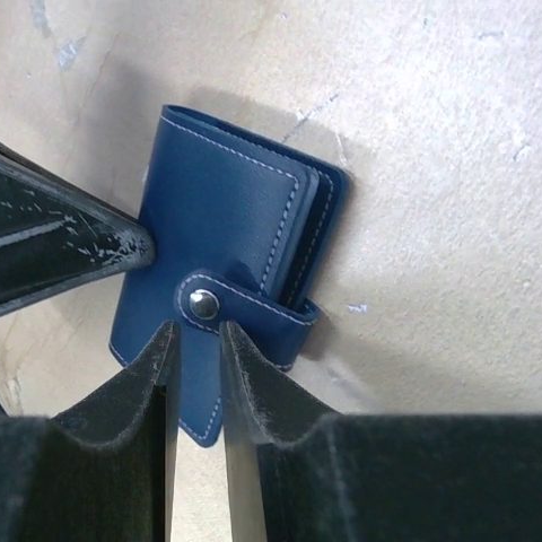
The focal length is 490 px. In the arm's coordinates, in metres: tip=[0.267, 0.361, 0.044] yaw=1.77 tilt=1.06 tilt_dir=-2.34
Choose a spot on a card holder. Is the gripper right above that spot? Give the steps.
Card holder: at (243, 198)
Spot straight below the gripper: (266, 316)
Gap right in the image ≈ 0.004 m
Gap up in the image ≈ 0.040 m
Image right, in the arm's axes = (cos(yaw), sin(yaw)) = (cos(1.77), sin(1.77)) = (-0.198, 0.980)
Image up, in the arm's axes = (-sin(yaw), cos(yaw)) = (-0.980, -0.198)
Move = gap right * image right + gap up * image up = 0.004 * (-0.198, 0.980) + 0.040 * (-0.980, -0.198) = (-0.040, -0.004) m
Target = tip + move = (0.267, 0.361) + (-0.040, -0.004) = (0.227, 0.357) m
Length of the move = sqrt((-0.040)^2 + (-0.004)^2) = 0.040 m
Lined up (within 0.02 m)? 0.040 >= 0.02, so no
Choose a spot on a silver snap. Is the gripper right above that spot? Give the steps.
Silver snap: at (203, 302)
Spot straight below the gripper: (266, 316)
Gap right in the image ≈ -0.009 m
Gap up in the image ≈ 0.006 m
Image right, in the arm's axes = (cos(yaw), sin(yaw)) = (cos(1.77), sin(1.77)) = (-0.198, 0.980)
Image up, in the arm's axes = (-sin(yaw), cos(yaw)) = (-0.980, -0.198)
Move = gap right * image right + gap up * image up = -0.009 * (-0.198, 0.980) + 0.006 * (-0.980, -0.198) = (-0.004, -0.010) m
Target = tip + move = (0.267, 0.361) + (-0.004, -0.010) = (0.263, 0.351) m
Length of the move = sqrt((-0.004)^2 + (-0.010)^2) = 0.011 m
Lined up (within 0.02 m)? 0.011 < 0.02, so yes
